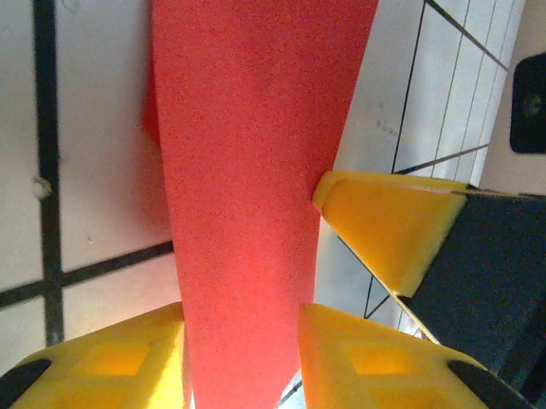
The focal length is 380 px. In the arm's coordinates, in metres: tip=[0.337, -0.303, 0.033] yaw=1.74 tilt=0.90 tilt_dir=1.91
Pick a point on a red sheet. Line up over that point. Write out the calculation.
Red sheet: at (260, 35)
Going straight down, the gripper lands at: (186, 288)
Gap right in the picture ≈ 0.031 m
Gap up in the picture ≈ 0.068 m
Picture right, in the arm's axes = (cos(yaw), sin(yaw)) = (cos(1.74), sin(1.74)) = (-0.168, 0.986)
Picture up, in the arm's axes = (-sin(yaw), cos(yaw)) = (-0.986, -0.168)
Move = gap right × picture right + gap up × picture up = 0.031 × (-0.168, 0.986) + 0.068 × (-0.986, -0.168) = (-0.072, 0.019) m
Goal = tip + move = (0.337, -0.303) + (-0.072, 0.019) = (0.265, -0.284) m
Length of the move = √((-0.072)² + 0.019²) = 0.074 m
Lined up before the move (within 0.02 m)? 0.074 ≥ 0.02, so no
